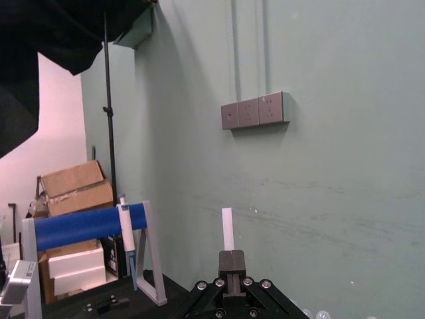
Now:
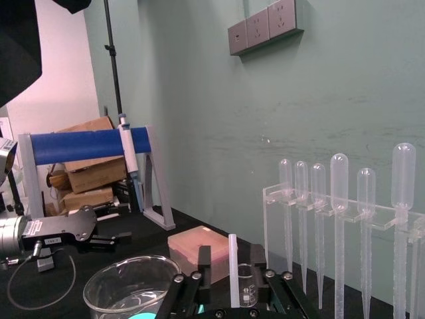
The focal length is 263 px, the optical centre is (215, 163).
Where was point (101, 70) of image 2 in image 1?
[92, 112]
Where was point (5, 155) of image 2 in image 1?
[28, 282]
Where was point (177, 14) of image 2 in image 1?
[173, 80]
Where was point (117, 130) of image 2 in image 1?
[116, 209]
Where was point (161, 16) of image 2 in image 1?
[156, 77]
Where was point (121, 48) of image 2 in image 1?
[114, 96]
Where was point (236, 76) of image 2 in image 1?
[227, 147]
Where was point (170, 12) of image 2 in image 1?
[166, 77]
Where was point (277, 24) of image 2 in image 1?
[266, 113]
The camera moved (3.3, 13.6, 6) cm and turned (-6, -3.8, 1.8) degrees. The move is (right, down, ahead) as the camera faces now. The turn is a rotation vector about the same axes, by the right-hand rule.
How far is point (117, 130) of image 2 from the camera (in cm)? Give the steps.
Same point in image 1: (116, 209)
Lens distortion: small
Without the rotation = (116, 209) rotated by (6, 3.8, -1.8) degrees = (138, 183)
Shift in y = 183 - 130 = 53 px
Pixels from centre = 183 - 163 = 20 px
Depth = (focal length * move down - pixels from centre * move ahead) / shift = (263 * 13.6 - 20 * 6) / 53 = (3576.8 - 120) / 53 = 3456.8 / 53 = 65.2 cm
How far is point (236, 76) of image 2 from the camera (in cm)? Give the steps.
Same point in image 1: (227, 147)
Lens distortion: small
Without the rotation = (227, 147) rotated by (6, 3.8, -1.8) degrees = (244, 118)
Shift in y = 118 - 76 = 42 px
Pixels from centre = 118 - 163 = -45 px
Depth = (focal length * move down - pixels from centre * move ahead) / shift = (263 * 13.6 - (-45) * 6) / 42 = (3576.8 - (-270)) / 42 = 3846.8 / 42 = 91.6 cm
